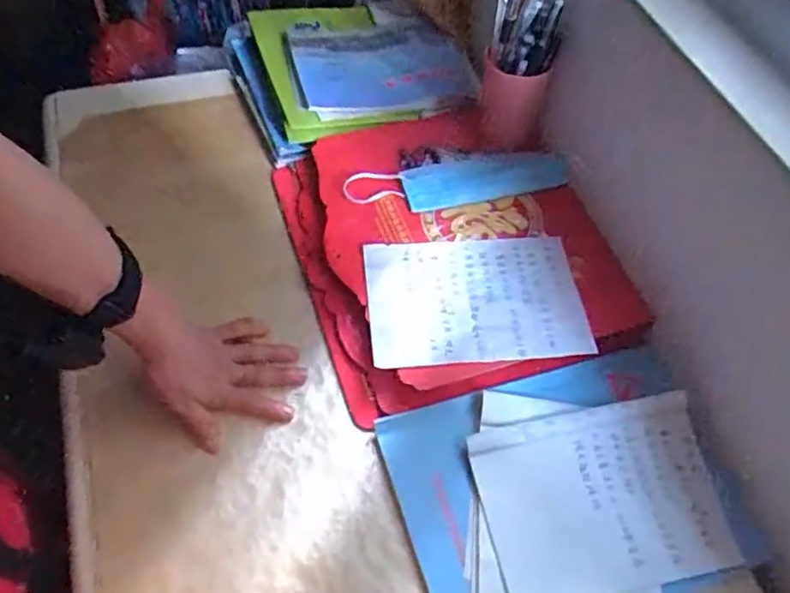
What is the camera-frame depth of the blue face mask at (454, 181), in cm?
68.1
